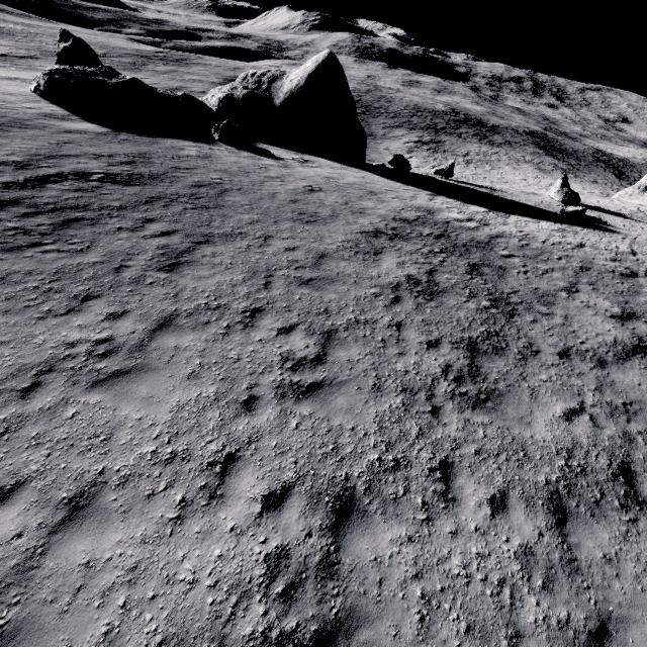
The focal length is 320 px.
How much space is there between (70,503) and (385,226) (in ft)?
44.1

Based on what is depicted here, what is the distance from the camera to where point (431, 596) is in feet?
15.7

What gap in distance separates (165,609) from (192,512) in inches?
45.6

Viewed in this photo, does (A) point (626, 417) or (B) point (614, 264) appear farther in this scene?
(B) point (614, 264)

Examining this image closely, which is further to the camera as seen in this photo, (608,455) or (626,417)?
(626,417)

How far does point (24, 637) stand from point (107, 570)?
2.99ft

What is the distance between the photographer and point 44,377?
6406 mm

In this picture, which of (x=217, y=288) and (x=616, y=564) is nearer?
(x=616, y=564)

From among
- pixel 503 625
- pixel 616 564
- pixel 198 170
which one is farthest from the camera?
pixel 198 170

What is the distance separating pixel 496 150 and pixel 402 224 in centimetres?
5560

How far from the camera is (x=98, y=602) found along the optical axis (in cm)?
420

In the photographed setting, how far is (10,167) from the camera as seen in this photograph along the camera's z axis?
12109 mm

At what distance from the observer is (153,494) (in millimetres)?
5203

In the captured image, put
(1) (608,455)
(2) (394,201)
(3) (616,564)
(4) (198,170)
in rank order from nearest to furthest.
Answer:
(3) (616,564) → (1) (608,455) → (4) (198,170) → (2) (394,201)

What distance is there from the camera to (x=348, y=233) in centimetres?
1314

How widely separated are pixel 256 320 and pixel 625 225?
2547 centimetres

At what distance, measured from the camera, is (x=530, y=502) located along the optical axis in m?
6.11

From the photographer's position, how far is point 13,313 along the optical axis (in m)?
7.41

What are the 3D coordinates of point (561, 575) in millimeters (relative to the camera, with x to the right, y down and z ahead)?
(3887, 4118, 5281)

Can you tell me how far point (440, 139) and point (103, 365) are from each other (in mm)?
64507

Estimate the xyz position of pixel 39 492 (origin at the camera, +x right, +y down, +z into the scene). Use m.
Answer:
(-4.36, 2.60, 4.97)

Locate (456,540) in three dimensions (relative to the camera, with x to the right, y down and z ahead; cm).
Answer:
(223, 363, 542)

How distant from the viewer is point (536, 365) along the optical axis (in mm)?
9078
